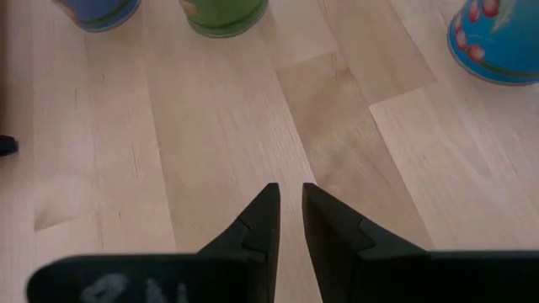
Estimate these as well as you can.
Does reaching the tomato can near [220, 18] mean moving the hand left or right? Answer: Left!
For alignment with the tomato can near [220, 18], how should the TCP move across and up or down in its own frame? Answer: It's 5 cm left and 8 cm up in the gripper's frame.
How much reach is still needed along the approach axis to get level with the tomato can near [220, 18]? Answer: Around 12 cm forward.
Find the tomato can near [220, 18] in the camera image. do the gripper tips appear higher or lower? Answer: The gripper tips are lower in the camera image.
